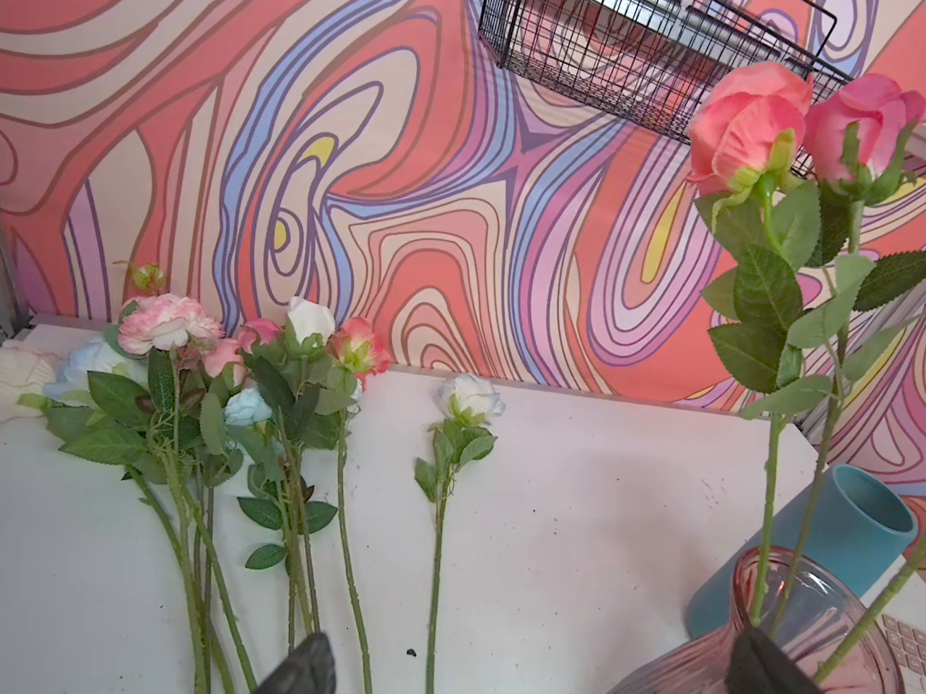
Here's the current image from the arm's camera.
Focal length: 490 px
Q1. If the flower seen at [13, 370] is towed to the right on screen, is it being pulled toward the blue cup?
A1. yes

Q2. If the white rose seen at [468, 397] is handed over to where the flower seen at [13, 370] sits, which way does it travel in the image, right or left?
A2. left

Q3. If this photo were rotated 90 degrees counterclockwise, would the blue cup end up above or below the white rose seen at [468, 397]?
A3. above

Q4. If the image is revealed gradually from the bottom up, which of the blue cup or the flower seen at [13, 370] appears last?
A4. the flower

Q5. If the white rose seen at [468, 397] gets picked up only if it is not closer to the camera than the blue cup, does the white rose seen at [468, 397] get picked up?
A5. yes

